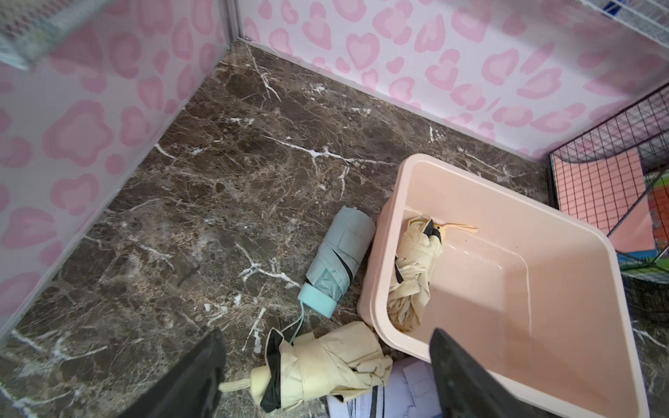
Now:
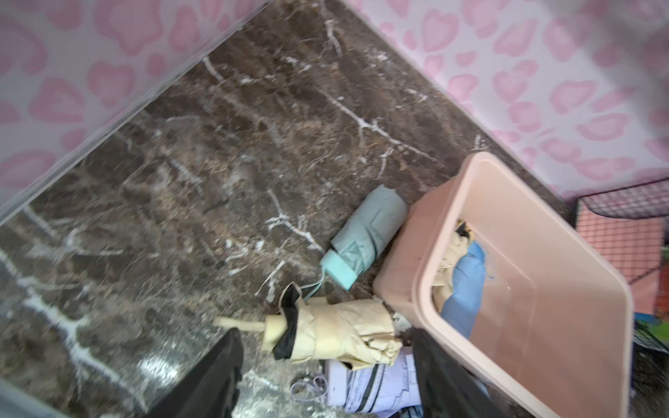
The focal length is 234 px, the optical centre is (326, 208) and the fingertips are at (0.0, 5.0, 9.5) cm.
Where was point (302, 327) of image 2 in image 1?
[285, 372]
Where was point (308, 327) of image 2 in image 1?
[292, 370]
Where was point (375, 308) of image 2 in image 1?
[357, 330]
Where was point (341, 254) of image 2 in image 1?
[315, 285]
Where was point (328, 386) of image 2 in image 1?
out of view
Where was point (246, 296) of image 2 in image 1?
[233, 354]
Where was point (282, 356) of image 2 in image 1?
[272, 407]
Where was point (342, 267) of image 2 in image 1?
[320, 297]
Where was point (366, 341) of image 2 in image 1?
[353, 367]
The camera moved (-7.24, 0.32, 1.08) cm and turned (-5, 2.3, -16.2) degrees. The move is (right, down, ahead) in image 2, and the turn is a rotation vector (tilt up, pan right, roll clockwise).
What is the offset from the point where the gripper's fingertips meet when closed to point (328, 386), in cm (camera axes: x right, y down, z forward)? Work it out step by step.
In image 1: out of view, so can't triangulate
Depth ≈ 28.9 cm
Right of the camera ≈ 0.2 cm
Down from the camera ≈ 20.6 cm
Offset = (right, down, depth) - fingertips = (0.2, 20.6, 28.9) - (0.0, 5.0, 9.5) = (0.2, 15.6, 19.4) cm
Between the fingers? no
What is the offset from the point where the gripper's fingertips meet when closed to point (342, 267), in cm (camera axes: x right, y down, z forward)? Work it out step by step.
In image 1: (320, 297)
Lens distortion: small
With the camera's turn undone = (320, 297) rotated by (5, -2.3, 16.2) degrees = (290, 269)
Shift in x = 290 - 342 = -52 px
Pixels from centre = 290 - 326 = -36 px
Depth = (focal length * move right - pixels from centre * move ahead) / shift = (234 * (-7.24) - (-36) * 1.08) / (-52) = (-1694.16 - (-38.88)) / (-52) = -1655.28 / (-52) = 31.8 cm
Right of the camera ≈ 2.1 cm
Down from the camera ≈ 7.5 cm
Offset = (right, down, depth) - fingertips = (2.1, 7.5, 31.8) - (0.0, 5.0, 9.5) = (2.1, 2.5, 22.3) cm
Between the fingers? no
